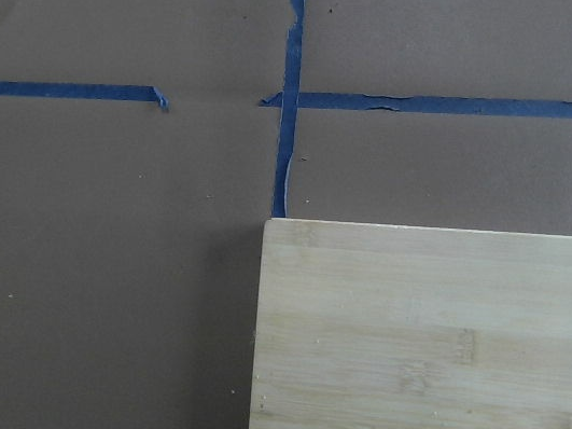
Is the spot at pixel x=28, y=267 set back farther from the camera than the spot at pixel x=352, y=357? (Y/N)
Y
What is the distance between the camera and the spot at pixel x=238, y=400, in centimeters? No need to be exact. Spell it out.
thirty centimetres
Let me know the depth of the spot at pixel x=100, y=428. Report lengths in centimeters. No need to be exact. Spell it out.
thirty-one centimetres
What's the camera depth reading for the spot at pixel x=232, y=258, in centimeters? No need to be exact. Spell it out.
thirty-one centimetres
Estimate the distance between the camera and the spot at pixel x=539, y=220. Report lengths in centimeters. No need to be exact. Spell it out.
twenty-nine centimetres
